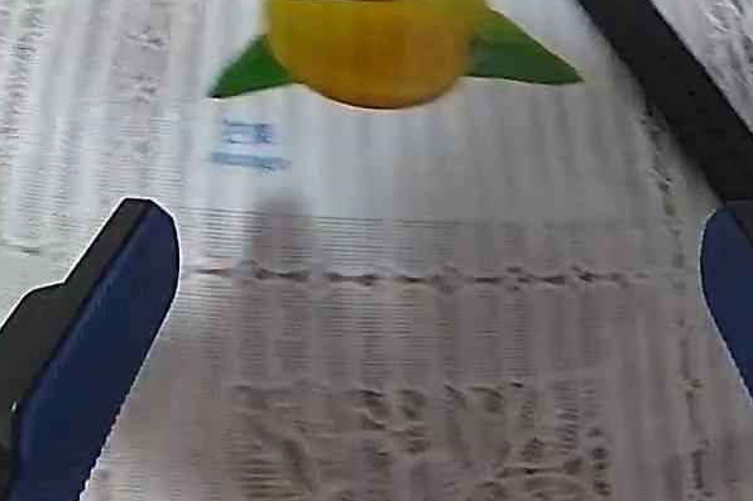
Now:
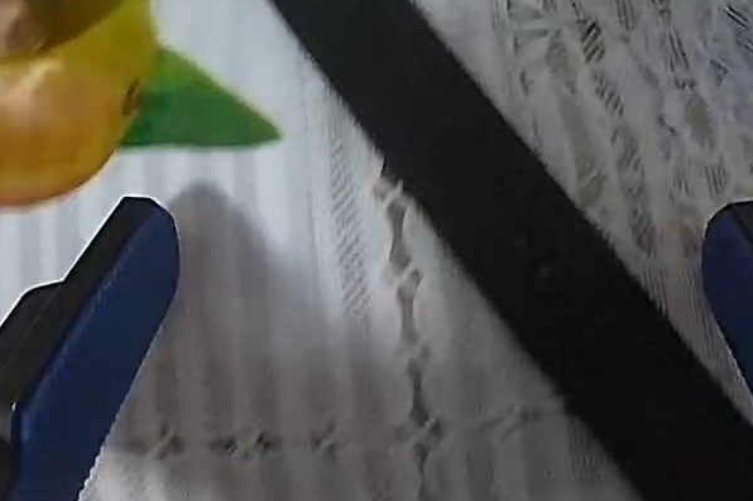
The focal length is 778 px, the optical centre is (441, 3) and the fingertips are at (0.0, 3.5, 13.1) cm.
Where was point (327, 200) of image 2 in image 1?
[613, 124]
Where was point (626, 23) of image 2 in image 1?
out of view
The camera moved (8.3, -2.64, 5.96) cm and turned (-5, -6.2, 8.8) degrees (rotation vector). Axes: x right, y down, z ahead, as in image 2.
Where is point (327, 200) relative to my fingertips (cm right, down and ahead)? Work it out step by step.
Match in image 1: (613, 124)
Lens distortion: small
With the camera's turn undone = (613, 124) rotated by (5, 6.2, -8.8) degrees = (714, 23)
Disparity in x = 714 - 327 = 387 px
Pixels from centre = 714 - 441 = 273 px
Depth = (focal length * move right - pixels from centre * move ahead) / disparity = (778 * 8.3 - 273 * 5.96) / 387 = (6457.4 - 1627.08) / 387 = 4830.32 / 387 = 12.5 cm
Right of the camera ~ -1.9 cm
Down from the camera ~ 3.3 cm
From the fingertips = (right, down, depth) - fingertips = (-1.9, 3.3, 12.5) - (0.0, 3.5, 13.1) = (-1.9, -0.2, -0.6) cm
Between the fingers? yes
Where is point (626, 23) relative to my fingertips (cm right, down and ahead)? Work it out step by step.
Match in image 1: out of view, so can't triangulate
Depth ~ 14.2 cm
Right of the camera = (x - centre x) * depth / focal length = (626 - 441) * 14.2 / 778 = 3.4 cm
Down from the camera = (y - centre y) * depth / focal length = (23 - 3) * 14.2 / 778 = 0.4 cm
From the fingertips = (right, down, depth) - fingertips = (3.4, 0.4, 14.2) - (0.0, 3.5, 13.1) = (3.4, -3.1, 1.1) cm
Between the fingers? no
